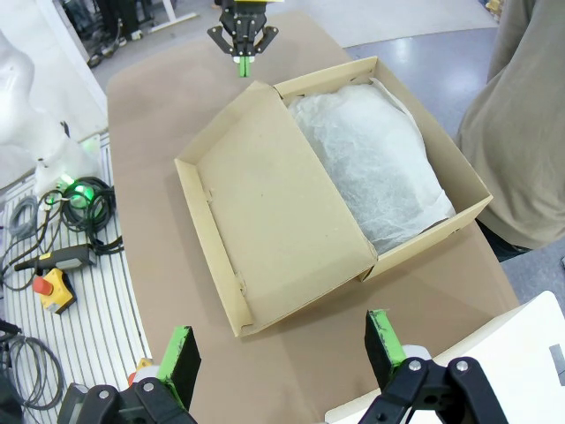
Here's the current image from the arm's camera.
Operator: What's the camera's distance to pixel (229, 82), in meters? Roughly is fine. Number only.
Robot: 0.69
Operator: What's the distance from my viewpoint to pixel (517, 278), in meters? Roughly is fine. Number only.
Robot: 1.26
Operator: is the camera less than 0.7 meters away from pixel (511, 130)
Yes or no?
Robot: Yes
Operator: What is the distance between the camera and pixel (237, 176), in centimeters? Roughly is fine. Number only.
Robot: 51
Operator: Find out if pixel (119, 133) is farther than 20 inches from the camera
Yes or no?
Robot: Yes
